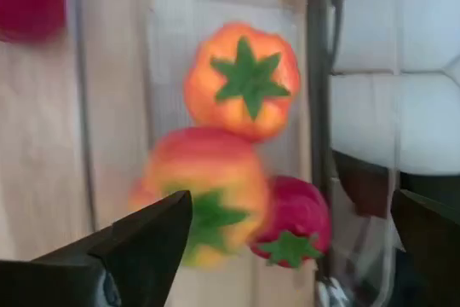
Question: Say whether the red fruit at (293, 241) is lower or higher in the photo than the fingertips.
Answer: lower

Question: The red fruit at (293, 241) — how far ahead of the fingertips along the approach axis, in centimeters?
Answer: 5.3 centimeters

